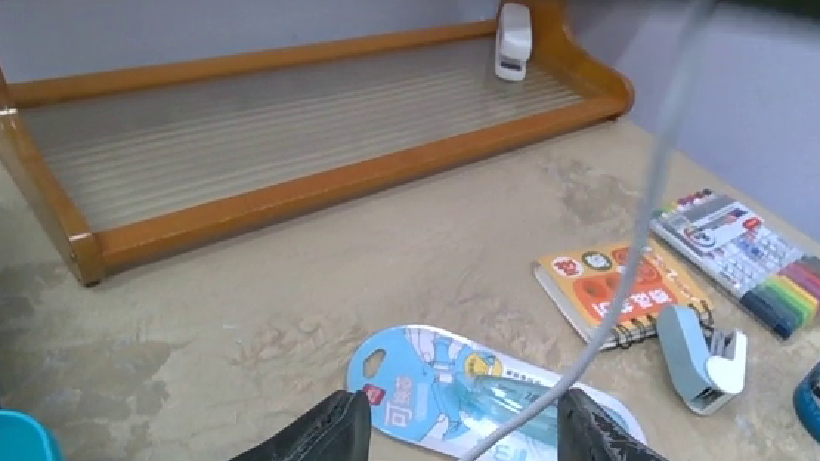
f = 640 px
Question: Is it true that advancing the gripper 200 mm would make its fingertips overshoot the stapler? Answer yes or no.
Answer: yes

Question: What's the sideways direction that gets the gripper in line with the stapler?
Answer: right

